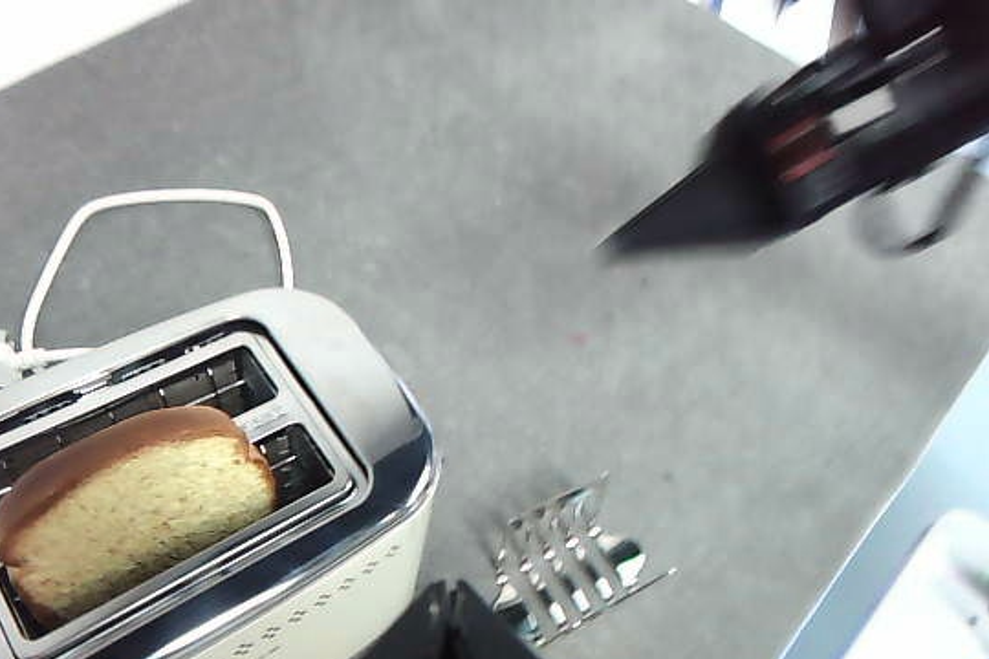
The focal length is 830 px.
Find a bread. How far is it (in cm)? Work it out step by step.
Location: (138, 495)
Opposite edges: (93, 437), (163, 567)
Size in the image = √((163 − 93)² + (567 − 437)²) = 148 px
Physical size ≈ 6.2 cm
Depth = focal length × physical size / size in the image = 830 × 6.2 / 148 = 34.8 cm
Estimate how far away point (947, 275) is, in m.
0.73
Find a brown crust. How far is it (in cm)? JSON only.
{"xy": [61, 471], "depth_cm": 33.0}
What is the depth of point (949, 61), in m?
0.28
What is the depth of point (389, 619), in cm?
49.8
